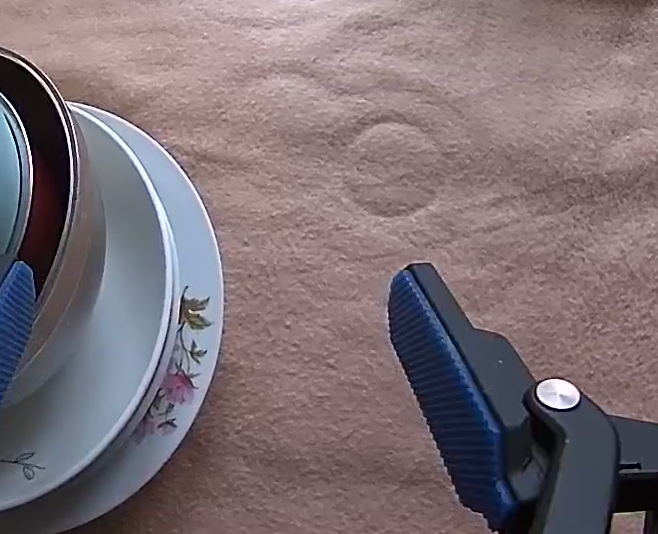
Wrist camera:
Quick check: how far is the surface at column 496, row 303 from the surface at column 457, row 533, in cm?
About 9.7 cm
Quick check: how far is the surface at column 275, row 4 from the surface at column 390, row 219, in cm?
About 13.5 cm
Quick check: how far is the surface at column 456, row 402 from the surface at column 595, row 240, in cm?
About 20.3 cm
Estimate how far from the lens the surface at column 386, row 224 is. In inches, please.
About 10.7 in
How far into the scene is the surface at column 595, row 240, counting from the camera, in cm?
About 26.7 cm
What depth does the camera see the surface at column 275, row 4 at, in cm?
About 30.8 cm
